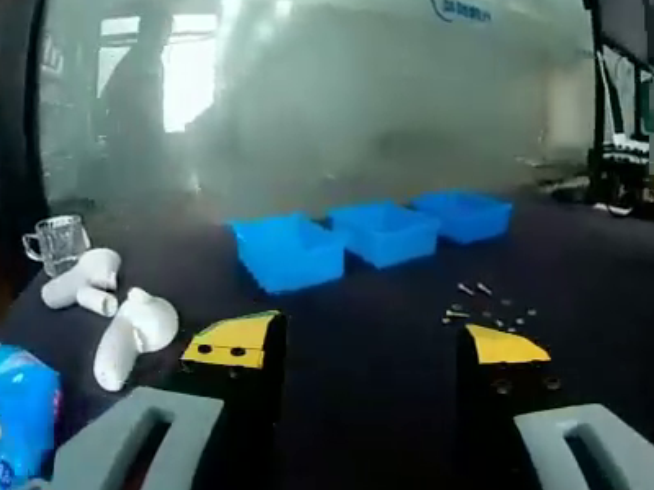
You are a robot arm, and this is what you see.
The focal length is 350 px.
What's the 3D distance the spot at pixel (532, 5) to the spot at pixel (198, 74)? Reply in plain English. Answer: The spot at pixel (198, 74) lies at a distance from the spot at pixel (532, 5) of about 111.2 centimetres.
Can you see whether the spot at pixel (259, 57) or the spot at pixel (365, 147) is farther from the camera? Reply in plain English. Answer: Looking at the spot at pixel (259, 57) and the spot at pixel (365, 147), the one further back is the spot at pixel (365, 147).
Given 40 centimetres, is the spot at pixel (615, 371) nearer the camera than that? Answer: yes
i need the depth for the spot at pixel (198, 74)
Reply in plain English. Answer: Measured from the camera, the spot at pixel (198, 74) is 57.3 centimetres away.
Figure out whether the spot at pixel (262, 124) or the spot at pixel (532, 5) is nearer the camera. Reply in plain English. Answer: Between the spot at pixel (532, 5) and the spot at pixel (262, 124), the one more in the foreground is the spot at pixel (262, 124).
